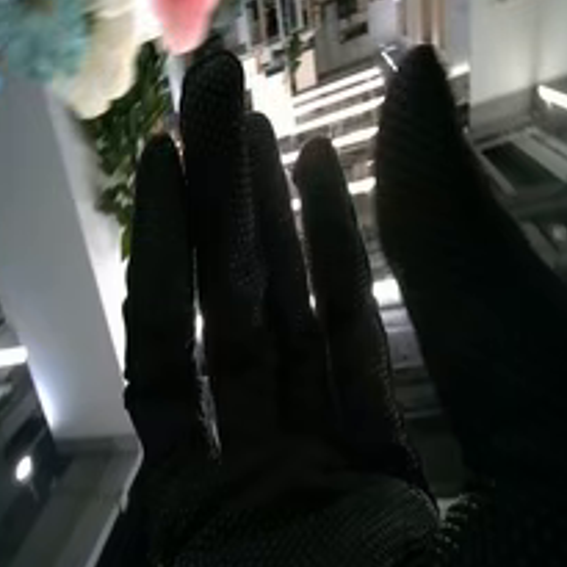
Tell me which of the spot at (136,87) and the pink flower sits nearer to the lens. Tell me briefly. It may not be in the frame, in which case answer 'N/A'.
Going with the pink flower.

